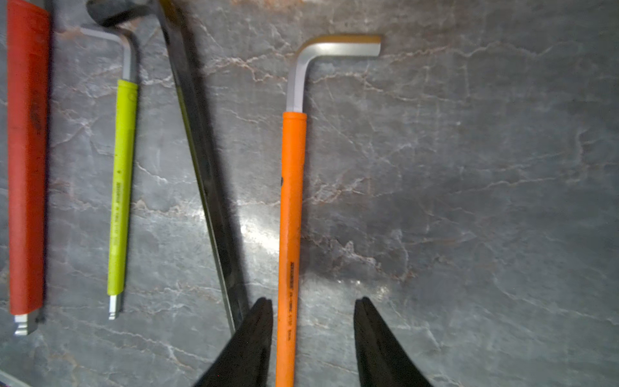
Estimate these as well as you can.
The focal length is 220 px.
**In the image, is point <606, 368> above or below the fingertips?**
Below

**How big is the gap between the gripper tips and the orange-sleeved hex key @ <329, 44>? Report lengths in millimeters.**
Approx. 110 mm

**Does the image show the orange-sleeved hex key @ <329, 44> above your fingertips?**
Yes

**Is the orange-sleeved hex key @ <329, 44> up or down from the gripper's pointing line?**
Up

